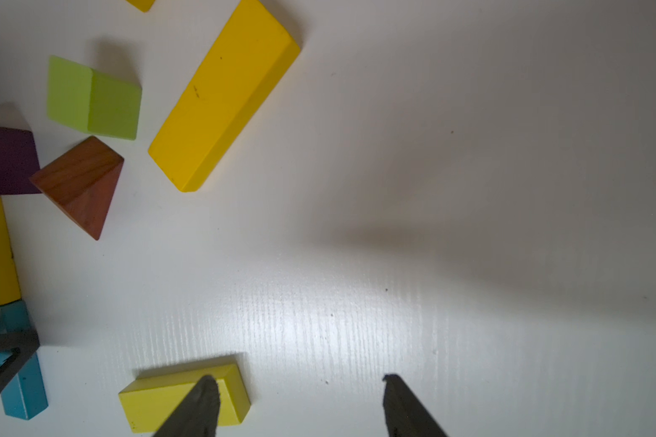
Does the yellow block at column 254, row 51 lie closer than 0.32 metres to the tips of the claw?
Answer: yep
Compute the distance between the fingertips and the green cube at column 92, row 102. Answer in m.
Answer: 0.160 metres
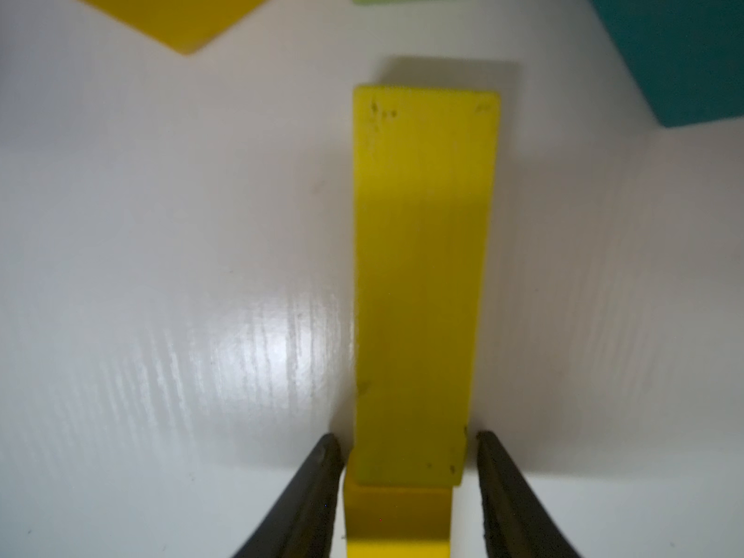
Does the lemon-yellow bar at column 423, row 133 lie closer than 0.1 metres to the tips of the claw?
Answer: yep
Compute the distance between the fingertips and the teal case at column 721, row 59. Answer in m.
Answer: 0.109 metres
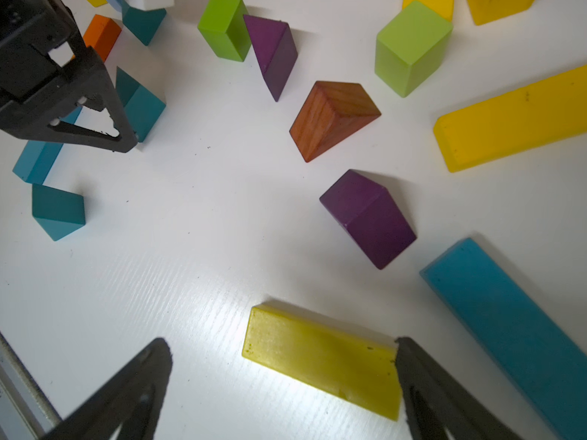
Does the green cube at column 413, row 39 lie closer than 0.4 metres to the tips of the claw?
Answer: yep
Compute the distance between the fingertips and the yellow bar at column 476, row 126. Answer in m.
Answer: 0.150 metres
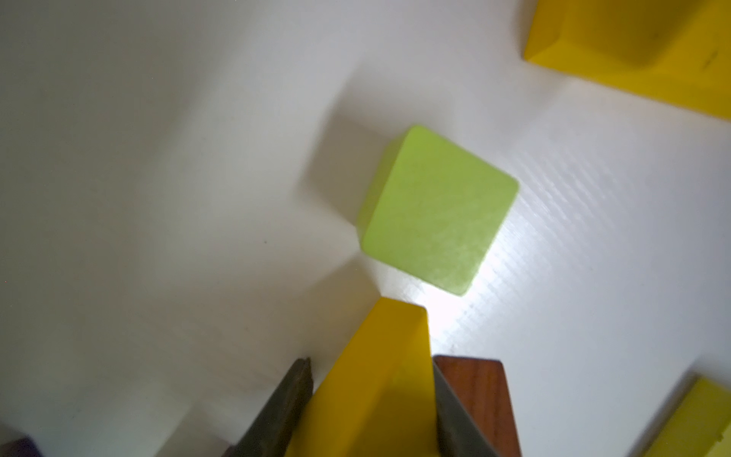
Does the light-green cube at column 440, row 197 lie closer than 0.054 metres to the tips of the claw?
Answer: nope
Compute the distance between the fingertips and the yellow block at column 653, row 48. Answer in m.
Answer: 0.122 metres
